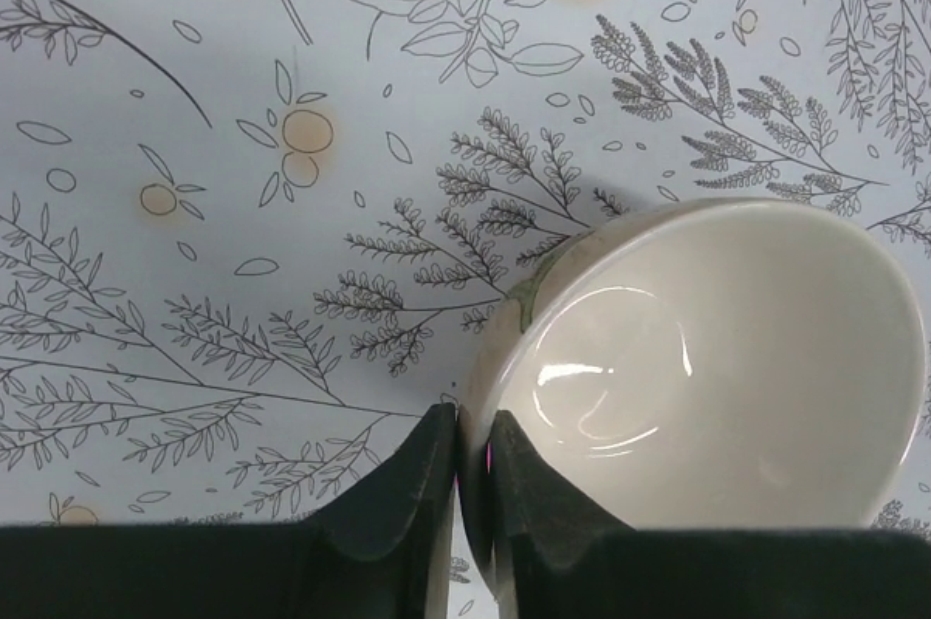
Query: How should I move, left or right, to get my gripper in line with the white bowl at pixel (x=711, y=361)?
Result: Right.
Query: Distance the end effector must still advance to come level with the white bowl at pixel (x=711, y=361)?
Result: About 0.035 m.
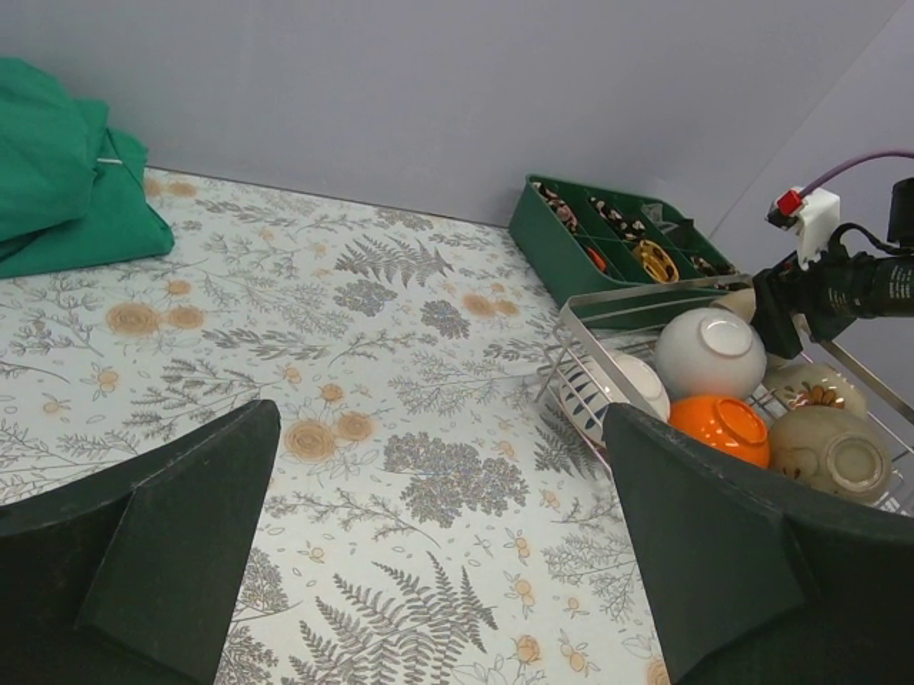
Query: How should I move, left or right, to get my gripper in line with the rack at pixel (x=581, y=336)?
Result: Right.
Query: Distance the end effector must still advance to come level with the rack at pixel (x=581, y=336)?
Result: About 0.243 m.
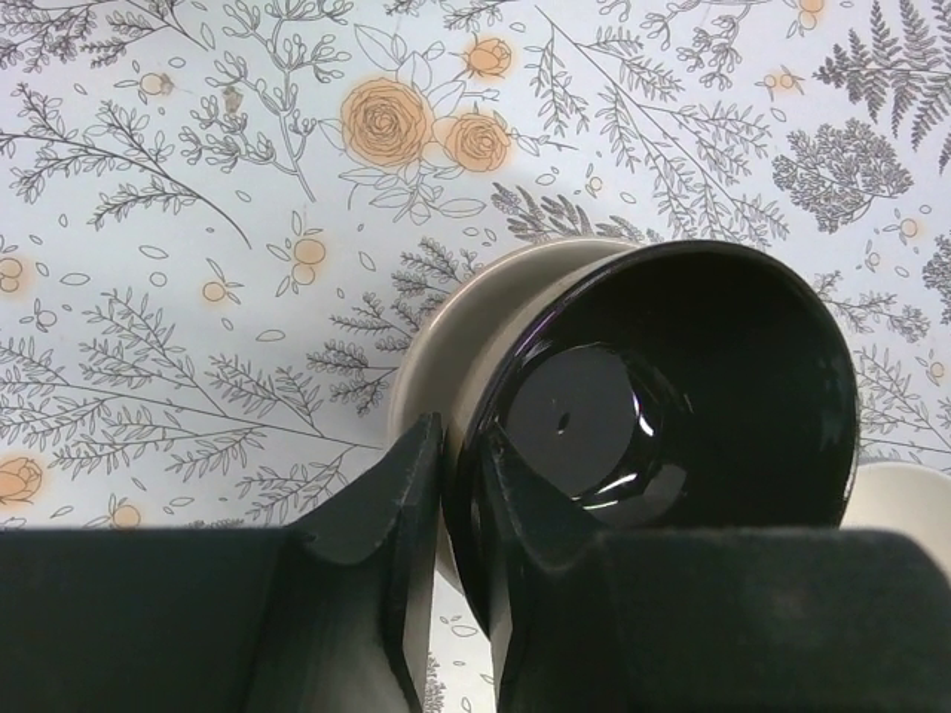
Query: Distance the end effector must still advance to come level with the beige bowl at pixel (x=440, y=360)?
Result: About 0.020 m.
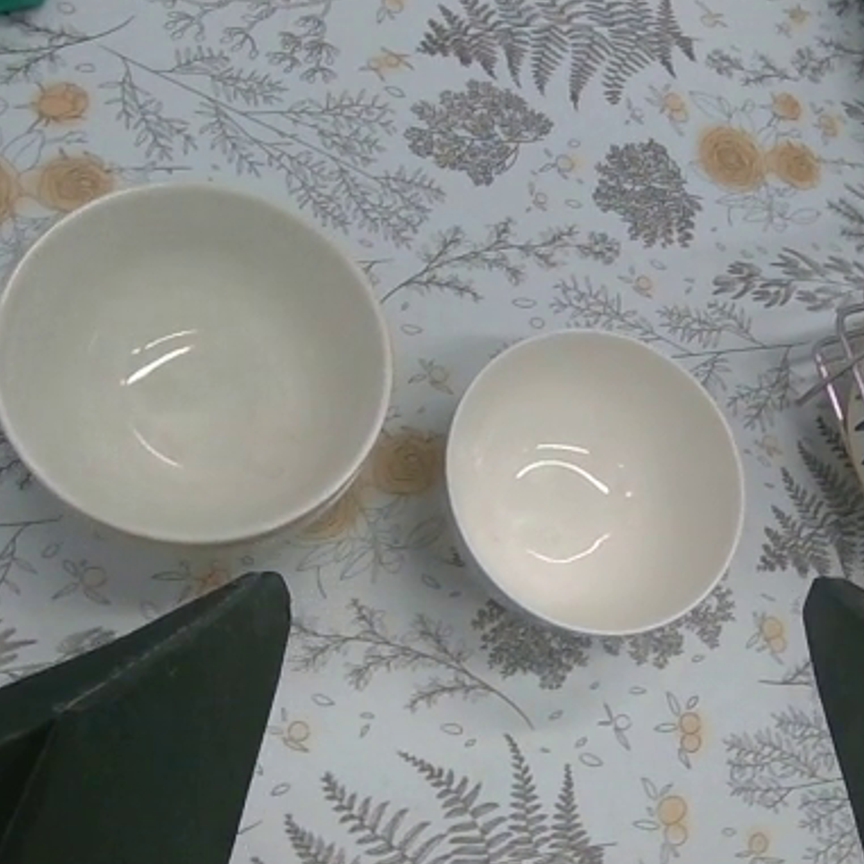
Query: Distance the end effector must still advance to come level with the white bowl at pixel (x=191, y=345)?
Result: About 0.154 m.
